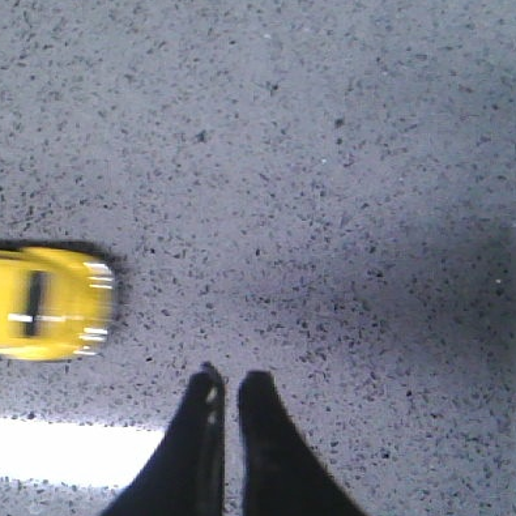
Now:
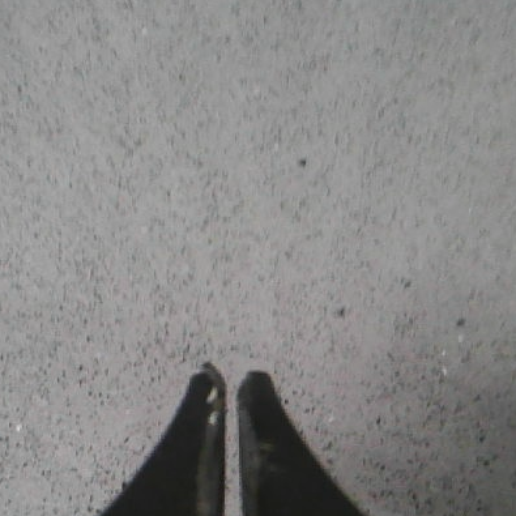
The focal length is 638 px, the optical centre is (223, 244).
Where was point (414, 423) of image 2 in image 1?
[295, 250]
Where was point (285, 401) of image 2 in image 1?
[150, 252]
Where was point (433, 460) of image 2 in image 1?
[318, 285]
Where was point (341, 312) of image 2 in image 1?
[201, 138]
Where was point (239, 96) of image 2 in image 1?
out of view
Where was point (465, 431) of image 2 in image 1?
[351, 247]
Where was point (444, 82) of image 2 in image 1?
out of view
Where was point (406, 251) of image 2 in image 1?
[269, 48]
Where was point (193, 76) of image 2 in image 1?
out of view
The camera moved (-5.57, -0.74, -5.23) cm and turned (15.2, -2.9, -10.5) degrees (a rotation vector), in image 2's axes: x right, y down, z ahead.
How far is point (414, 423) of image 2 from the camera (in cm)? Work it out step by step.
Match in image 1: (295, 250)
Lens distortion: small
Corrected for the turn = (295, 250) rotated by (-15.2, 2.9, 10.5) degrees = (313, 441)
Parallax in x = 313 − 414 = -101 px
Pixels from centre = 313 − 223 = 90 px
Depth = (focal length × move right − pixels from centre × move ahead) / parallax = (638 × (-5.57) − 90 × (-5.23)) / (-101) = (-3553.66 − (-470.7)) / (-101) = -3082.96 / (-101) = 30.5 cm
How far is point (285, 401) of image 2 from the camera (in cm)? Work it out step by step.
Match in image 1: (150, 252)
Lens distortion: small
Corrected for the turn = (150, 252) rotated by (-15.2, 2.9, 10.5) degrees = (164, 413)
Parallax in x = 164 − 285 = -121 px
Pixels from centre = 164 − 223 = -59 px
Depth = (focal length × move right − pixels from centre × move ahead) / parallax = (638 × (-5.57) − (-59) × (-5.23)) / (-121) = (-3553.66 − 308.57) / (-121) = -3862.23 / (-121) = 31.9 cm
